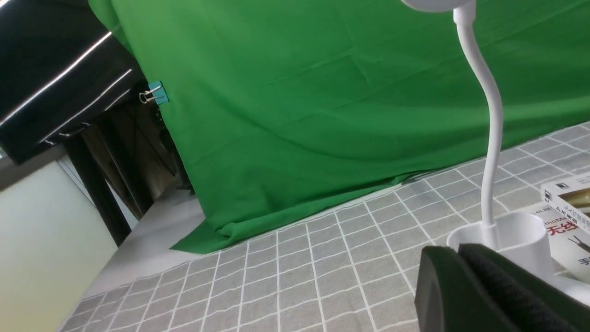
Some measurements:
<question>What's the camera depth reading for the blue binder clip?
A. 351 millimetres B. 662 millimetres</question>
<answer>B.</answer>
